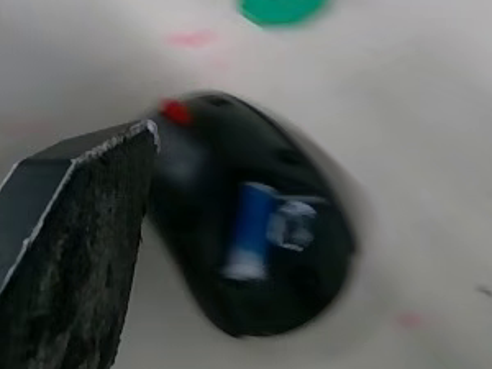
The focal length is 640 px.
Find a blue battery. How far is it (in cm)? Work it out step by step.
Position in the image: (258, 200)
Edge pixels: (242, 281), (259, 184)
Size in pixels = sqrt((259 - 242)^2 + (281 - 184)^2) = 98 px
True size ≈ 3.2 cm
Distance = focal length * true size / size in pixels = 640 * 3.2 / 98 = 20.9 cm
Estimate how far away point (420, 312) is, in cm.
20.0
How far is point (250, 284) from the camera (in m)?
0.195
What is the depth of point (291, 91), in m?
0.278
